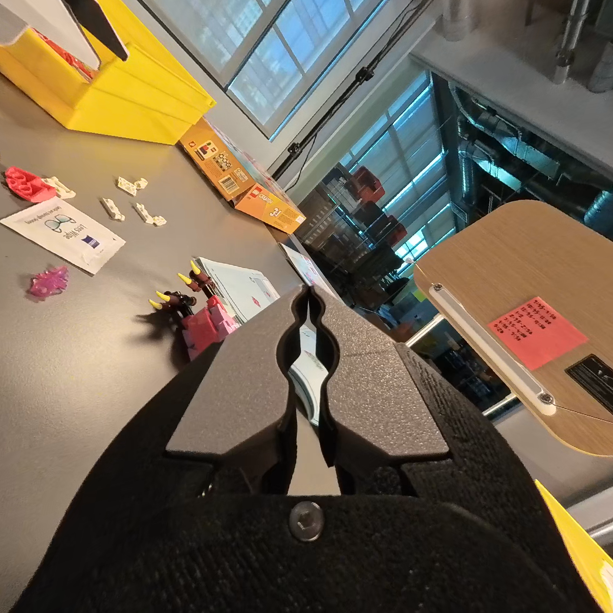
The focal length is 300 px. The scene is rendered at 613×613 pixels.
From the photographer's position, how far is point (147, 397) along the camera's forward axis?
161 mm

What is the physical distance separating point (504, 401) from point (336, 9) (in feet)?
12.748

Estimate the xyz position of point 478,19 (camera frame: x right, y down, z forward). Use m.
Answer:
(1.590, -2.659, 2.824)

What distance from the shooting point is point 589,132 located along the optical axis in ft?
7.586

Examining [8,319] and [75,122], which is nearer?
[8,319]

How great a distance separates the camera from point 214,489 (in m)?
0.058

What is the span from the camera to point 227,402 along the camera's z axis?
7.6 centimetres

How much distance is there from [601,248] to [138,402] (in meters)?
0.567

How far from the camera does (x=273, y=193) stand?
1.935ft

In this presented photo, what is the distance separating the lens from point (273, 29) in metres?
2.780

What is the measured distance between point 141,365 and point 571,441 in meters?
0.432

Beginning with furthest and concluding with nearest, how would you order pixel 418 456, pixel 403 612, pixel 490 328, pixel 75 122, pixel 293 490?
pixel 490 328 → pixel 75 122 → pixel 293 490 → pixel 418 456 → pixel 403 612

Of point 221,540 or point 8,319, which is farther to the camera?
point 8,319

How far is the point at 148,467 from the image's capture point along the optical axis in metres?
0.062

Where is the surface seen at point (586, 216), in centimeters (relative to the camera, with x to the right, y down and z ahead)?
(326.5, -104.7, 347.9)

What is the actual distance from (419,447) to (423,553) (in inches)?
0.85

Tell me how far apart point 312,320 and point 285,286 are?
345 millimetres

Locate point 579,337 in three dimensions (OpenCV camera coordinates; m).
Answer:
(0.340, 0.039, 0.369)

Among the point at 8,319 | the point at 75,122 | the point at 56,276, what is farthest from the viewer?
the point at 75,122

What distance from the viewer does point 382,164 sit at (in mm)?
4876

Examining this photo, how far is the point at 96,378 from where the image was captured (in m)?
0.148

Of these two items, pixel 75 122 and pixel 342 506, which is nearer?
pixel 342 506

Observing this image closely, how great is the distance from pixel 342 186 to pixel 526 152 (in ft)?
6.742
